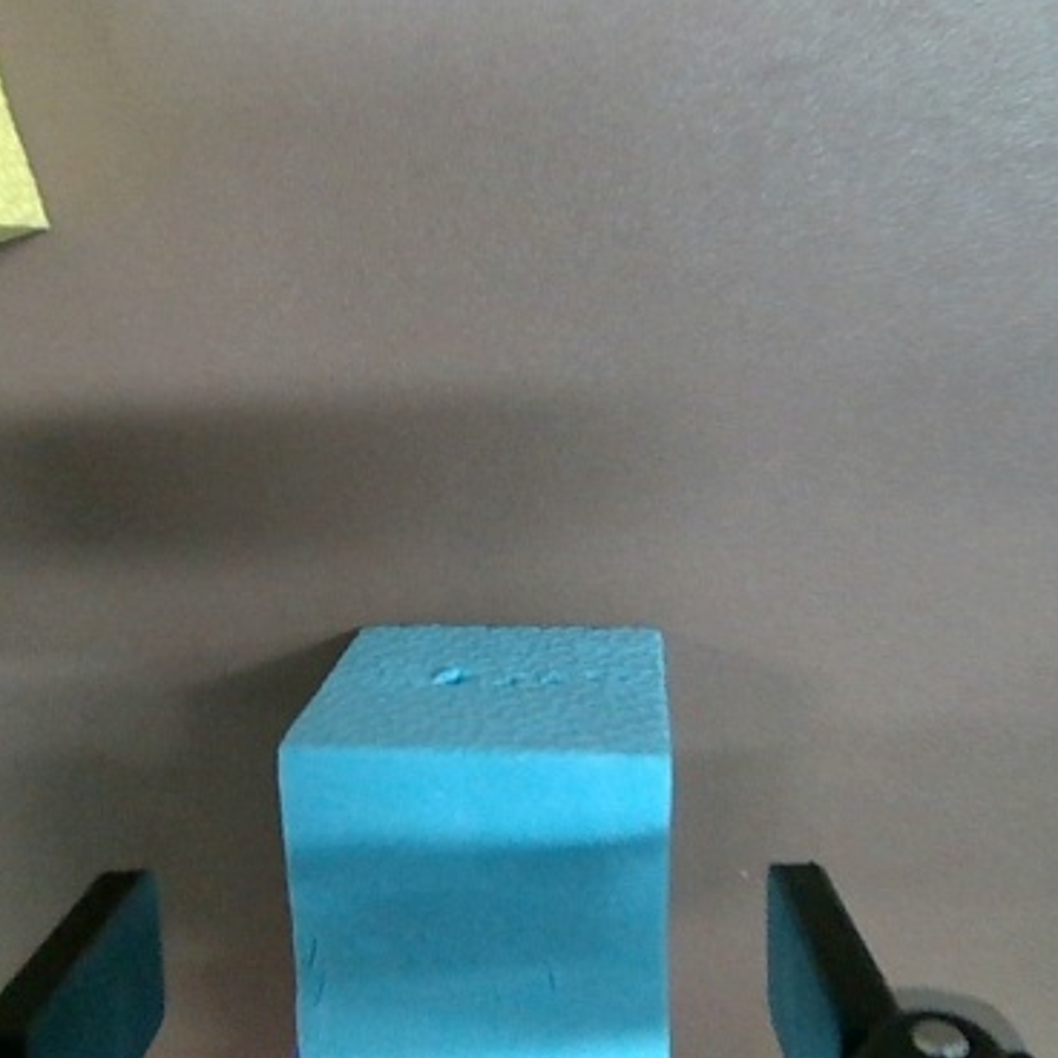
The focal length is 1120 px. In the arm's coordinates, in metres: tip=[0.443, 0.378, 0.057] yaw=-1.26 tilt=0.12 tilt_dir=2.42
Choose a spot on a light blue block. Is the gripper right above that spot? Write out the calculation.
Light blue block: pixel (481, 866)
Spot straight below the gripper: (467, 878)
Error right in the picture ≈ 0.003 m
Error up in the picture ≈ 0.001 m
Picture right, in the arm's axes = (cos(yaw), sin(yaw)) = (cos(-1.26), sin(-1.26)) = (0.306, -0.952)
Picture up, in the arm's axes = (-sin(yaw), cos(yaw)) = (0.952, 0.306)
Move = error right * picture right + error up * picture up = 0.003 * (0.306, -0.952) + 0.001 * (0.952, 0.306) = (0.002, -0.003) m
Goal = tip + move = (0.443, 0.378) + (0.002, -0.003) = (0.445, 0.375) m
Distance to move = sqrt(0.002^2 + (-0.003)^2) = 0.004 m
Lined up (within 0.02 m)? 0.004 < 0.02, so yes
